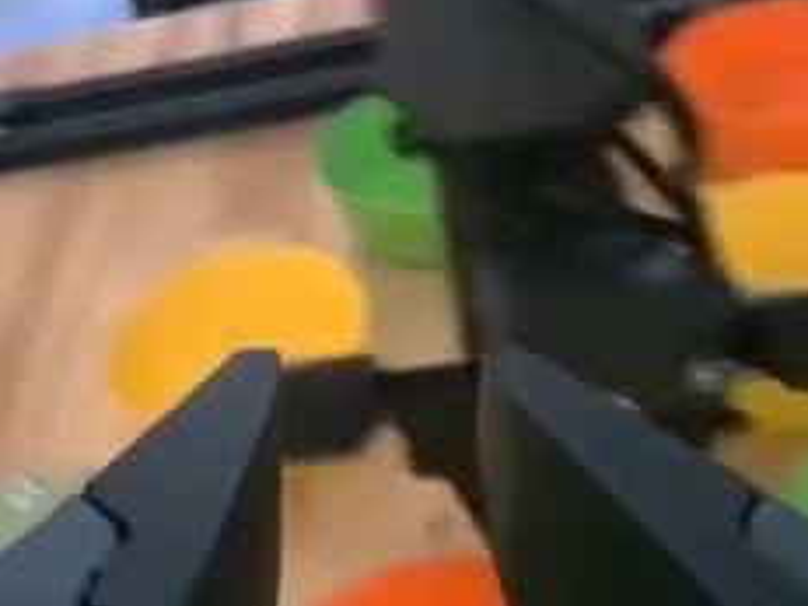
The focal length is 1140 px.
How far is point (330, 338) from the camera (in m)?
0.516
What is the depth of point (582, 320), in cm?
28.8
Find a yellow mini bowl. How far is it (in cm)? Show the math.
Location: (271, 292)
Opposite edges: (113, 356), (354, 282)
Span in pixels = sqrt((354 - 113)^2 + (356 - 282)^2) = 252 px
Physical span: about 11.4 cm
Distance from the camera = focal length * physical span / span in pixels = 1140 * 11.4 / 252 = 51.6 cm
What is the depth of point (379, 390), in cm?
34.3
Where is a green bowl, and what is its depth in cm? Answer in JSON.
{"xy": [351, 166], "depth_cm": 61.4}
